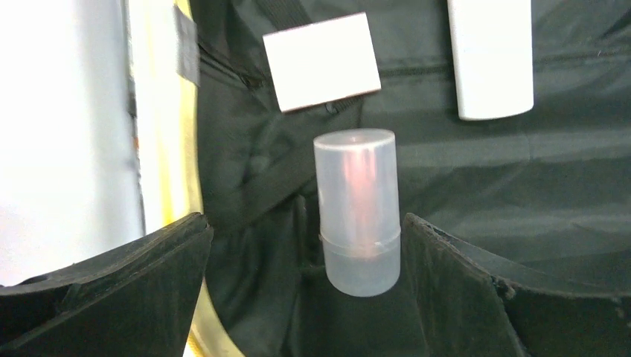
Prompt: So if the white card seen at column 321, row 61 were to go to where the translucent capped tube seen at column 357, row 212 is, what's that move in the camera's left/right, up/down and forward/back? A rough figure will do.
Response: 1 inch to the right, 4 inches down and 1 inch back

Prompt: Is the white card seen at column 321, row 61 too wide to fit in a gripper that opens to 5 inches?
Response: no

